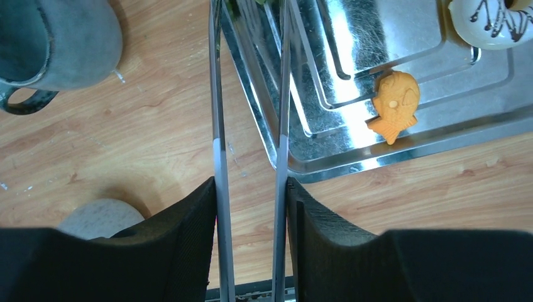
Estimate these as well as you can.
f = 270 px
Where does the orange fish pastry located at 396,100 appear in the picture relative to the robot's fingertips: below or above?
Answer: above
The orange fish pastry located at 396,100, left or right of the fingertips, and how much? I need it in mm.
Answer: right: 117
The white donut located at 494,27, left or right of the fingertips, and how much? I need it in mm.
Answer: right: 165
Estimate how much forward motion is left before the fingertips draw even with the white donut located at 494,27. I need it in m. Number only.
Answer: 0.103
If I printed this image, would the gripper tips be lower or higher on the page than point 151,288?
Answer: higher
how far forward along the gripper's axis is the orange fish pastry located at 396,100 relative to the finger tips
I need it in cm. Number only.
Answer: 9.6
